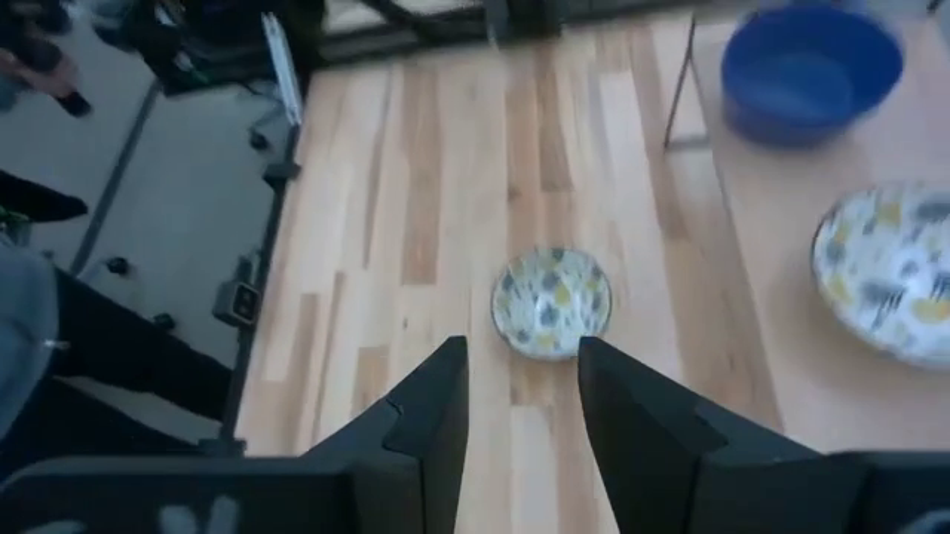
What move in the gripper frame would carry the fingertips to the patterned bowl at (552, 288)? right: 0.072 m, then down: 0.148 m, then forward: 0.389 m
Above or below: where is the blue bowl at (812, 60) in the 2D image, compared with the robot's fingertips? above
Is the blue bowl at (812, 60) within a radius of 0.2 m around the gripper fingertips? no
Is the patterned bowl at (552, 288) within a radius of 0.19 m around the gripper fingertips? no
